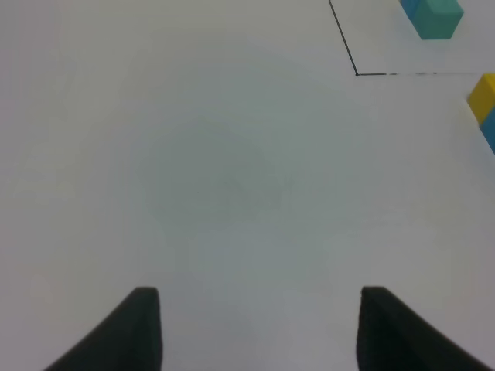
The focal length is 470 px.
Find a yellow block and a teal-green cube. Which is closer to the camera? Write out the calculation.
Yellow block: at (482, 98), depth ≈ 49.7 cm
Teal-green cube: at (435, 19), depth ≈ 57.0 cm
Comparison: 49.7 < 57.0
Closer: yellow block
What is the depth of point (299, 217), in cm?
41.6
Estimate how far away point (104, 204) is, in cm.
41.1
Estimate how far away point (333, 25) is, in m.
0.599
